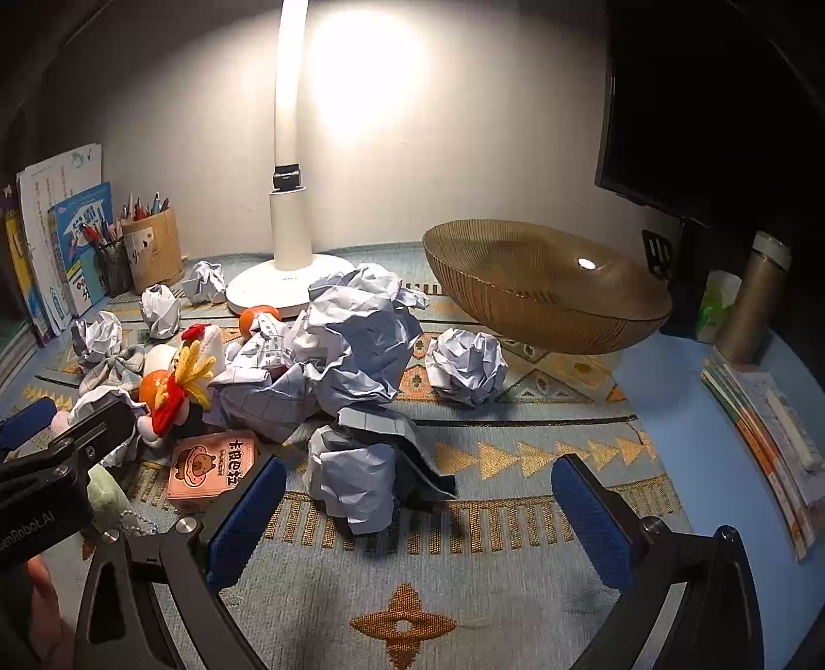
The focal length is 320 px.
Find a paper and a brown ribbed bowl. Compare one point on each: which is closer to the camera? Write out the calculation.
Paper: at (465, 364), depth ~ 20.5 cm
Brown ribbed bowl: at (514, 275), depth ~ 39.2 cm
Comparison: 20.5 < 39.2
Answer: paper
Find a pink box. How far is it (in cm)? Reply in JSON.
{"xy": [207, 464], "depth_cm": 14.1}
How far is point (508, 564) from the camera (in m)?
0.131
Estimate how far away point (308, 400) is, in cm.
16.9
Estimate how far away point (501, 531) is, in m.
0.146
